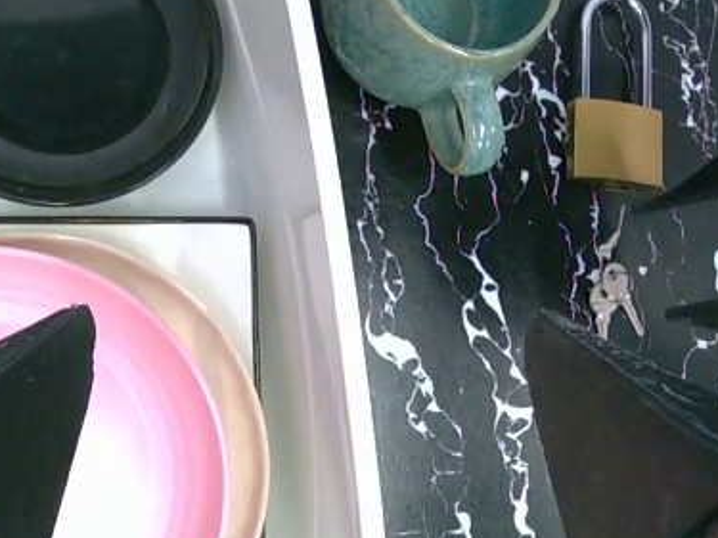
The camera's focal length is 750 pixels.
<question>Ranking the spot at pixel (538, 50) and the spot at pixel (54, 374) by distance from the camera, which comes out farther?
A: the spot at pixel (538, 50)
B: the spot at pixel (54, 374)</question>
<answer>A: the spot at pixel (538, 50)</answer>
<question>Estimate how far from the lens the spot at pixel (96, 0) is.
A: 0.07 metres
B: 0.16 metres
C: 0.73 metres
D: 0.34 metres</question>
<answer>D: 0.34 metres</answer>
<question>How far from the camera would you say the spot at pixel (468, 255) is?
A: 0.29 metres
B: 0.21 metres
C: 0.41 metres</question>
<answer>C: 0.41 metres</answer>
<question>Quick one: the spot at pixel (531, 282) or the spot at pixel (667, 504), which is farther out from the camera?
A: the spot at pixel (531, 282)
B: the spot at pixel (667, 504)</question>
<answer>A: the spot at pixel (531, 282)</answer>
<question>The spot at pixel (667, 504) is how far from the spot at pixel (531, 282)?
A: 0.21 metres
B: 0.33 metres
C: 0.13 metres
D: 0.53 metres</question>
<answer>B: 0.33 metres</answer>
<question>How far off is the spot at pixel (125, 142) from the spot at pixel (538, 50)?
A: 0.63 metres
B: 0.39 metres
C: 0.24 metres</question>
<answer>C: 0.24 metres</answer>
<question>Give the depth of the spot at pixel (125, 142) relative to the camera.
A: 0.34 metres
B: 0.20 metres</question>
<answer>A: 0.34 metres</answer>
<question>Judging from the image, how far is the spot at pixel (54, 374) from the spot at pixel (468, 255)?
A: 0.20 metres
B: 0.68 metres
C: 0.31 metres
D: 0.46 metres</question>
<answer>C: 0.31 metres</answer>
